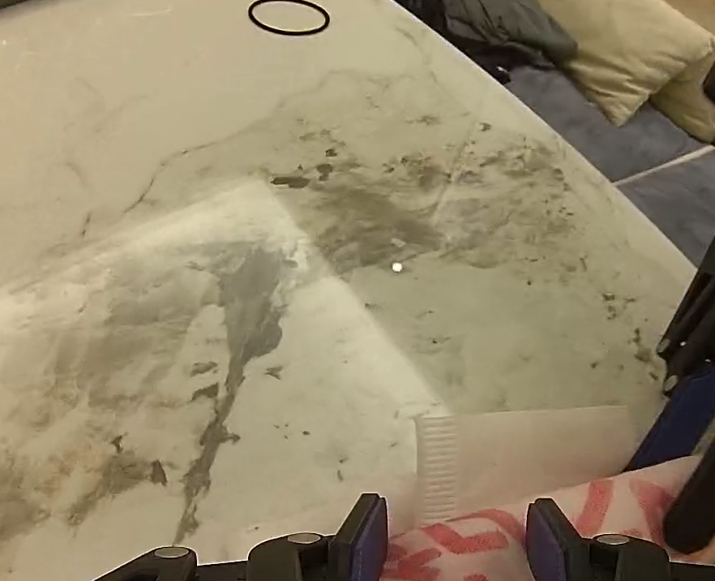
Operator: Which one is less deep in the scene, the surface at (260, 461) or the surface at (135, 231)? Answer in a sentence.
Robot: The surface at (260, 461) is in front.
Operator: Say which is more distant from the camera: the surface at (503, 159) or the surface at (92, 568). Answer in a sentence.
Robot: The surface at (503, 159), it's more distant.
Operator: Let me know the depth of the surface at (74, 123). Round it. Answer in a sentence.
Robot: The camera is 0.28 meters from the surface at (74, 123).
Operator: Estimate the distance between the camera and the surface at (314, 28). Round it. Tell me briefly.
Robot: Estimated at 0.37 meters.
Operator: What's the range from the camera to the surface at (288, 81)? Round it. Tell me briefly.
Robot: 0.33 meters.
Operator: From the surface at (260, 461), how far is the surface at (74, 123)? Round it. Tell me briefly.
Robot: Looks like 0.20 meters.
